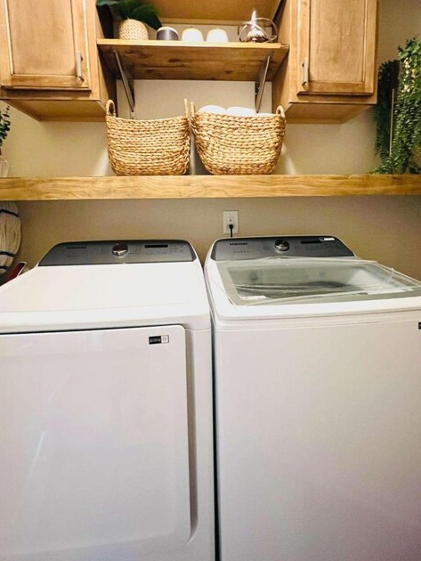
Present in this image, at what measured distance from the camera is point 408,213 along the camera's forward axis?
71.5 inches

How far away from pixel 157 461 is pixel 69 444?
25cm

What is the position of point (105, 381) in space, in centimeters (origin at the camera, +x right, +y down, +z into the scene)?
(-28, 27, 93)

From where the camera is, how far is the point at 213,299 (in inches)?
41.4

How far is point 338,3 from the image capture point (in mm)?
1220

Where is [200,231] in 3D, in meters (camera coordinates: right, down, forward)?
(-0.05, -0.28, 1.77)

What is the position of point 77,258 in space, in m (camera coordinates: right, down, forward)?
(-0.59, -0.11, 1.48)

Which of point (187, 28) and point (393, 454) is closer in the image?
point (393, 454)

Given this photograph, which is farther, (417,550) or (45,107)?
(45,107)

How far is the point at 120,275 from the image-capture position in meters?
1.28

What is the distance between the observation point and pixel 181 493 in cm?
102

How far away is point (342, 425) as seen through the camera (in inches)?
39.2

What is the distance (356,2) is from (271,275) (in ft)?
3.91

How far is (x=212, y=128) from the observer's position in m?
1.30

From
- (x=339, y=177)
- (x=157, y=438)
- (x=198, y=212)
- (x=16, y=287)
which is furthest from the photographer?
(x=198, y=212)

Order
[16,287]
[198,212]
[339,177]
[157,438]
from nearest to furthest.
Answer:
[157,438], [16,287], [339,177], [198,212]

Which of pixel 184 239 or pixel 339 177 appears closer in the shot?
pixel 339 177

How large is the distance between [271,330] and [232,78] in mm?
1367

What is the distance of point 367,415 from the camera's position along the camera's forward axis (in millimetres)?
998

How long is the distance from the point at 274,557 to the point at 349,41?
6.23 ft

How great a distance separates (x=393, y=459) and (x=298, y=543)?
39 centimetres

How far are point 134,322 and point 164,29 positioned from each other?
1242 millimetres

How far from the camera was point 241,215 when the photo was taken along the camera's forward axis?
5.79ft
